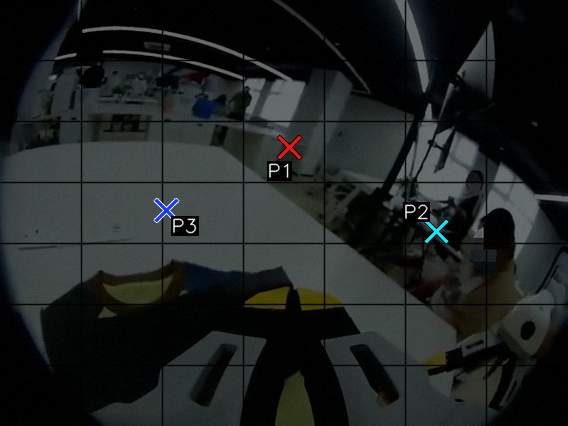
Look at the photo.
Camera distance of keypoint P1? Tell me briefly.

It's about 396.5cm away.

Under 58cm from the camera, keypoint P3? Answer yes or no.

yes

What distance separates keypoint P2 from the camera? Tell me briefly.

Its depth is about 42.0cm.

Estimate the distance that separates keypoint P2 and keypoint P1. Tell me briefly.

Just about 384.2cm.

